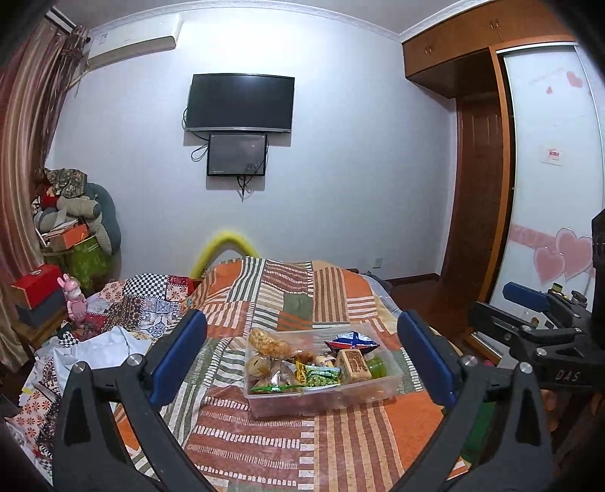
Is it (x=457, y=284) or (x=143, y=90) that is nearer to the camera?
(x=143, y=90)

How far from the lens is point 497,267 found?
1.036 metres

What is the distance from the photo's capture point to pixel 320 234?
1.821 metres

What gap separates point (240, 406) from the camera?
0.321 m

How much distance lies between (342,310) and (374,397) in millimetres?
448

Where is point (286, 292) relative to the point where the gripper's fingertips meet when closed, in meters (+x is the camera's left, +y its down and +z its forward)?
(0.058, 0.132, 0.663)

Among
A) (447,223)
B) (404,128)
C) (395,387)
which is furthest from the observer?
(447,223)

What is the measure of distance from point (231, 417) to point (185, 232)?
1480 millimetres

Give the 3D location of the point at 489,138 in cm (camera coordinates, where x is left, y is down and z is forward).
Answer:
(-170.5, -96.7, 143.7)

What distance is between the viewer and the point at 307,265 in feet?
3.337

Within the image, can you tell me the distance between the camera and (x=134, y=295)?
2.786 ft

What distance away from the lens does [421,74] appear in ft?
4.750

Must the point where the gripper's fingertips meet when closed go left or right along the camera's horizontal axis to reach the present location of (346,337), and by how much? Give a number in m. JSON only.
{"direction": "right", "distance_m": 0.081}

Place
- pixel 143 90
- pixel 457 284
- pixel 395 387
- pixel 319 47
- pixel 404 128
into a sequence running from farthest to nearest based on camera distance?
1. pixel 457 284
2. pixel 404 128
3. pixel 319 47
4. pixel 143 90
5. pixel 395 387

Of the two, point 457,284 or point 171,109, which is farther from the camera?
point 457,284

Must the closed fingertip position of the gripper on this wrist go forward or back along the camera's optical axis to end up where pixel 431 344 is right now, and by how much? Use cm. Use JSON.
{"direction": "back", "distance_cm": 4.5}

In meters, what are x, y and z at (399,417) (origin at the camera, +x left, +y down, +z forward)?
(-0.165, 0.296, 0.291)

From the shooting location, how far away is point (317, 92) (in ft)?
4.858

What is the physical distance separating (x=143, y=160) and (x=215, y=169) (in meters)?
0.584

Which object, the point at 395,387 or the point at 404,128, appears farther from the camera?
the point at 404,128

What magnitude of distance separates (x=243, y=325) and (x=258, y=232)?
1124mm

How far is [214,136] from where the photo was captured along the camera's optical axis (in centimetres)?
133.1

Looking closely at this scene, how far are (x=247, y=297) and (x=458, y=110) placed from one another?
2.608 meters

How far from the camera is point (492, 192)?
1513 millimetres

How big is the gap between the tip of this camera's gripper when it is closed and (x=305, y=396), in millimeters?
250

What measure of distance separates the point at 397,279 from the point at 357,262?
55.3 cm

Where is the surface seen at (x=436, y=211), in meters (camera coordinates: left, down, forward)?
(-1.370, -0.342, 2.091)
